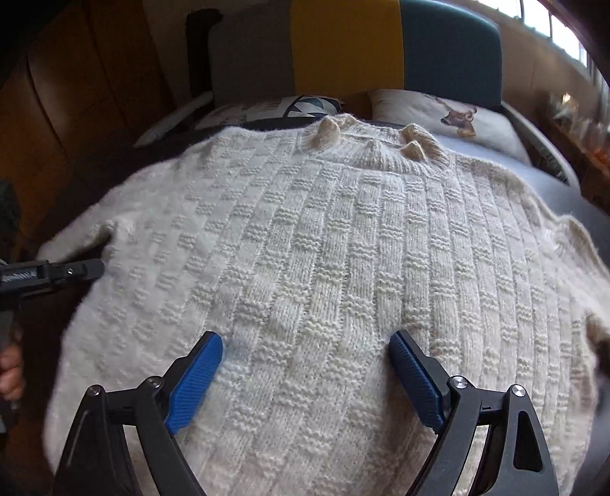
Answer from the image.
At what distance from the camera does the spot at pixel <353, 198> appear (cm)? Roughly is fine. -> Approximately 18 centimeters.
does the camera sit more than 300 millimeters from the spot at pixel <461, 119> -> Yep.
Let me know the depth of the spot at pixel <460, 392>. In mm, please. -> Approximately 62 millimeters.
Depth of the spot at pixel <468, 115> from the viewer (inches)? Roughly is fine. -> Approximately 18 inches.
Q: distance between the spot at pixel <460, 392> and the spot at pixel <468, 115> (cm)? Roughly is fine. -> Approximately 74 centimeters.
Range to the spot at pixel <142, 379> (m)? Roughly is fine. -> Approximately 0.12 meters.
